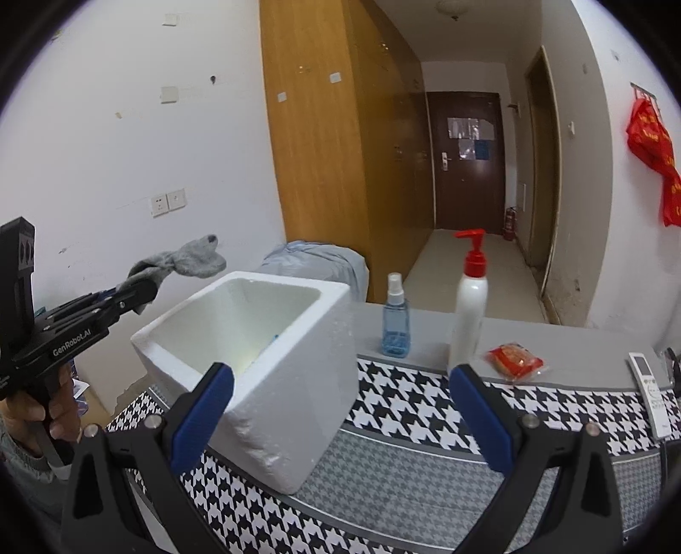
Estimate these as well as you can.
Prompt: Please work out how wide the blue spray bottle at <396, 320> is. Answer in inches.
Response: I'd estimate 1.5 in.

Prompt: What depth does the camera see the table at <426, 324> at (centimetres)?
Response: 44.4 cm or so.

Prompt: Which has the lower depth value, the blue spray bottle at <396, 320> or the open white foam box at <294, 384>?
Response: It looks like the open white foam box is nearer.

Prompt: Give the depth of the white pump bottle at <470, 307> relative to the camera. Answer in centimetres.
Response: That's 26.9 cm.

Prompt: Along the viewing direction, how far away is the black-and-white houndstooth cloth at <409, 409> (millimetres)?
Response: About 293 mm from the camera.

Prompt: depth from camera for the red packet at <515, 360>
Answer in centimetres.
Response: The red packet at <515, 360> sits about 29.7 cm away.

